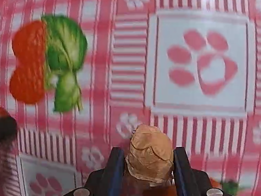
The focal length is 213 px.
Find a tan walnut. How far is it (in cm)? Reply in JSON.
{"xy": [149, 156], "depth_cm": 10.9}
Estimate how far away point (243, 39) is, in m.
0.131
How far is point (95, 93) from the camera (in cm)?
15.1
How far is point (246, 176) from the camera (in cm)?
13.5
